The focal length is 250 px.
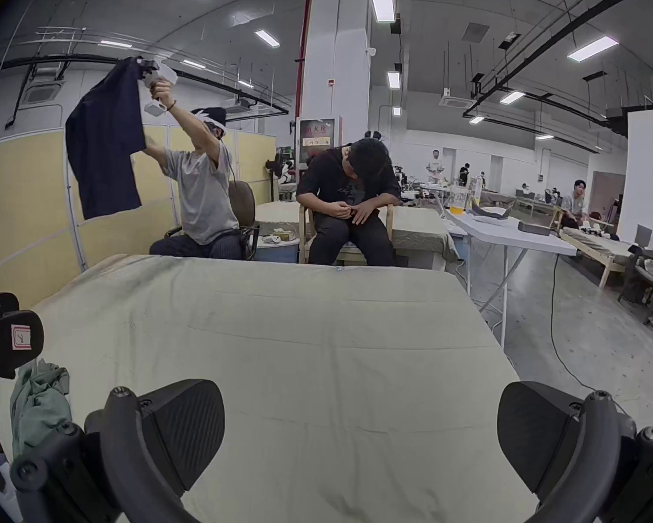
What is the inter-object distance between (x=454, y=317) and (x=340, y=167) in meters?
1.045

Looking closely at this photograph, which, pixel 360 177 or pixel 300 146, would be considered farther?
pixel 300 146

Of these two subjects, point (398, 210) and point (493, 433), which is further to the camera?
point (398, 210)

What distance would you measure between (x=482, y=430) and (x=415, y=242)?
4.825 ft

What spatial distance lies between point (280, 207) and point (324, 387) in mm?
2354

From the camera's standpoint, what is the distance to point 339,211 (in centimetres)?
128.2

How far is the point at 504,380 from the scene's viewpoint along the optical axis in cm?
39.5

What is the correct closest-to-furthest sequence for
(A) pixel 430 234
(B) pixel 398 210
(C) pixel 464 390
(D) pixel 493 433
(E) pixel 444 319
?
(D) pixel 493 433 → (C) pixel 464 390 → (E) pixel 444 319 → (A) pixel 430 234 → (B) pixel 398 210

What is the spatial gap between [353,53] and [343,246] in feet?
12.186

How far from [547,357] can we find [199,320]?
1.746 metres

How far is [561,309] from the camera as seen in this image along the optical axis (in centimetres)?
138.2

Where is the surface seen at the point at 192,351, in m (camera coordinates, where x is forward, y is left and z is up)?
(0.537, 0.340, -0.217)

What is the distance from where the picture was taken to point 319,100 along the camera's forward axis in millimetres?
3456

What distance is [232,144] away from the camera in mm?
2589

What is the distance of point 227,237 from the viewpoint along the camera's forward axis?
1.310 meters

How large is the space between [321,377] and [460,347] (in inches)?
13.55

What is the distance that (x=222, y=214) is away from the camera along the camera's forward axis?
1.320 meters

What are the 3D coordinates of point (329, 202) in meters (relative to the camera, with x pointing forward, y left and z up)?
(1.309, -0.011, 0.319)

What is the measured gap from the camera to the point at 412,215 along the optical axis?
2205mm

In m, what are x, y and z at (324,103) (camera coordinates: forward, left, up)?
(3.460, 0.107, 2.546)

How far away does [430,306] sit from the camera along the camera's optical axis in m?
0.702

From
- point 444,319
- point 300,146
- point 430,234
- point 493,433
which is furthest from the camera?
point 300,146
